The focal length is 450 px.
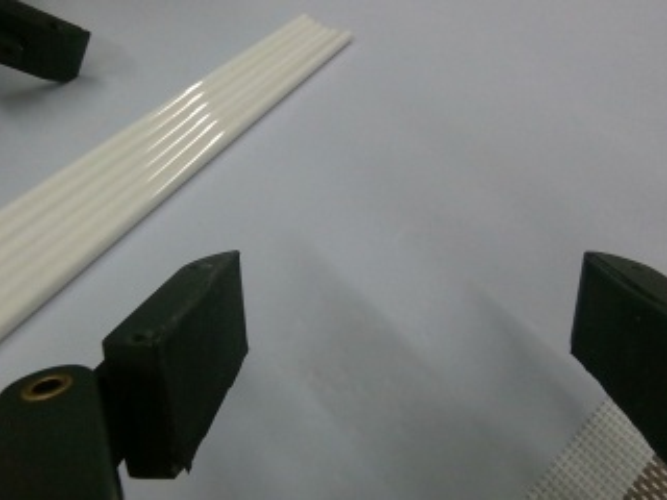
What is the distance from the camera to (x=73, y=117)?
0.178 m

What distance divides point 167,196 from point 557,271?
4.88 inches

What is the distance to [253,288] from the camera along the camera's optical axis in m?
0.134

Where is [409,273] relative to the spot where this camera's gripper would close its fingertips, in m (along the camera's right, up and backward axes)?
(0.004, -0.001, -0.019)

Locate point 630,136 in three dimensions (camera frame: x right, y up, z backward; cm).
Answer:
(10.0, 3.8, -14.3)

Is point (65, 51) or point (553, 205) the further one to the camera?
point (65, 51)

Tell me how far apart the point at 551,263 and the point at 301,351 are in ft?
0.246

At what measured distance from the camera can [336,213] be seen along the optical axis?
0.469 ft

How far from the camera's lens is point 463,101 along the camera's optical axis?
0.159 m

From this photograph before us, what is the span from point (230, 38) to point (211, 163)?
6.6cm

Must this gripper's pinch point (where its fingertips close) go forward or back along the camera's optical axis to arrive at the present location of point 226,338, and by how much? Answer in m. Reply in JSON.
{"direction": "back", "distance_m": 0.026}

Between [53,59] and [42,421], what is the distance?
0.530 feet

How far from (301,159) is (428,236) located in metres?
0.052

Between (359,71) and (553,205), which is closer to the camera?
(553,205)

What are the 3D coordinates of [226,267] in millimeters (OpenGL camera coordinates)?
(-20, -3, -87)

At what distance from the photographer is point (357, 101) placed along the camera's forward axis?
0.542 feet

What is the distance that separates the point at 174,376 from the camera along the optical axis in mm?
67

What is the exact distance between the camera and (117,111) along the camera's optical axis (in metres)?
0.177

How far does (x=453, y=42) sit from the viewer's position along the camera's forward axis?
17.4 centimetres

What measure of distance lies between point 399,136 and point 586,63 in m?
0.079

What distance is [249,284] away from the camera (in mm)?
135

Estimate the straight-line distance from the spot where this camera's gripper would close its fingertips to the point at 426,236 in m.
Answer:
0.028

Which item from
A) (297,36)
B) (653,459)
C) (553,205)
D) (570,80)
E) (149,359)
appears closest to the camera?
(149,359)

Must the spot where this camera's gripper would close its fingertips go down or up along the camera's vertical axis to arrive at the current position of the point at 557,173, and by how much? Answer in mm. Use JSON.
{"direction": "up", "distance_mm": 31}

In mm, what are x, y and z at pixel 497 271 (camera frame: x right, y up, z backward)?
(47, -6, -127)

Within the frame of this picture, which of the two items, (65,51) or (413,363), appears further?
(65,51)

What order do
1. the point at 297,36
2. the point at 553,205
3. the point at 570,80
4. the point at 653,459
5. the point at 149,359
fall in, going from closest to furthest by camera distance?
the point at 149,359 → the point at 653,459 → the point at 553,205 → the point at 570,80 → the point at 297,36
